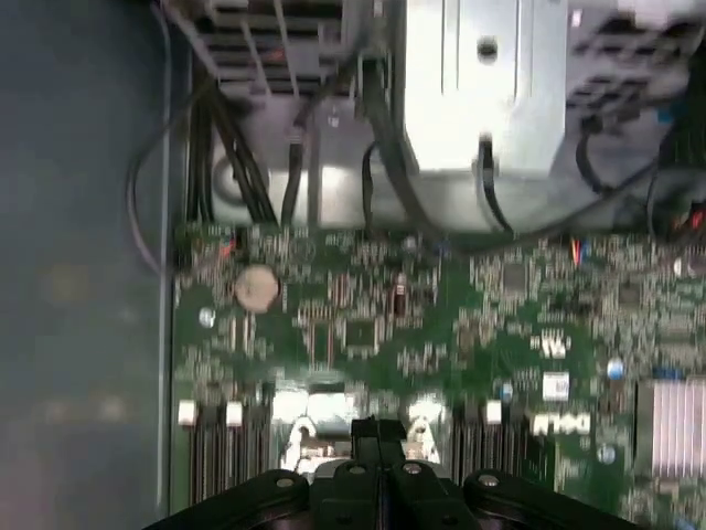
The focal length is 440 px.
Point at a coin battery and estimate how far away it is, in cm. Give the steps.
Location: (256, 287)
Edges: (243, 306), (271, 268)
Apparent size = sqrt((271 - 243)^2 + (306 - 268)^2) = 47 px
Physical size ≈ 2.2 cm
Distance = focal length * physical size / apparent size = 440 * 2.2 / 47 = 20.6 cm
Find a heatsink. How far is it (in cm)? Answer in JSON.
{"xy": [673, 424], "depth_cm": 20.6}
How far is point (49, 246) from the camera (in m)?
0.116
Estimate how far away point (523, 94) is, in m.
0.128
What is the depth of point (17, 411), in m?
0.107
